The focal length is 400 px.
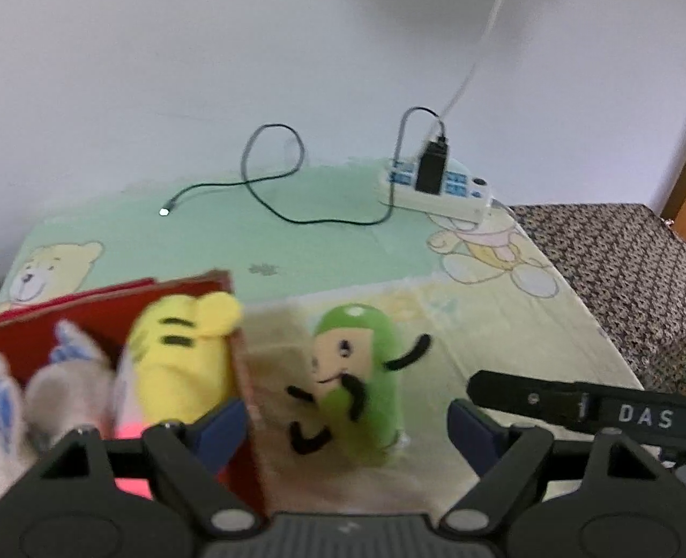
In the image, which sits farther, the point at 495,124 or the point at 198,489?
the point at 495,124

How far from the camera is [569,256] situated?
735 mm

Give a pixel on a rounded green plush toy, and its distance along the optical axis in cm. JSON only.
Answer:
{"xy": [366, 380], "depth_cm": 28.2}

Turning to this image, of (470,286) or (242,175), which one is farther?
(242,175)

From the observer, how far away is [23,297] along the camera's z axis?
40.4 cm

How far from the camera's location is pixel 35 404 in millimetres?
185

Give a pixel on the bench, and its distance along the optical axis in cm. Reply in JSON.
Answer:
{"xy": [527, 321], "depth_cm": 42.5}

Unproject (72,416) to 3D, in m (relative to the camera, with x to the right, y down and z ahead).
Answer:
(-0.157, 0.076, 0.181)

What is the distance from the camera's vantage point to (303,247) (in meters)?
0.50

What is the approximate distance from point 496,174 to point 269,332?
0.61m

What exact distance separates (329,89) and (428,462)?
52.9 cm

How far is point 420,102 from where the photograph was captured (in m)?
0.62

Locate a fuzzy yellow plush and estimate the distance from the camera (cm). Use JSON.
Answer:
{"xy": [184, 364], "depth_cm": 18.3}

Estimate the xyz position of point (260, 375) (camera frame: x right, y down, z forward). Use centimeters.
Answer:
(-7.7, 8.9, 35.6)

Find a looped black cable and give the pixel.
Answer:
(267, 174)

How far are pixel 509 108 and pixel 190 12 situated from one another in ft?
1.90

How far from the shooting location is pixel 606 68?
0.64 meters

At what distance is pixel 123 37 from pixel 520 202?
2.763 ft

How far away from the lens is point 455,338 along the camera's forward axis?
40.2cm

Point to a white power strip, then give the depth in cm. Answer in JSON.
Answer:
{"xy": [445, 204], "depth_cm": 55.2}

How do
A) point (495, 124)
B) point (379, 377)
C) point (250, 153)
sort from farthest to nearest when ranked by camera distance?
point (495, 124)
point (250, 153)
point (379, 377)

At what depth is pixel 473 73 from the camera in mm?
604
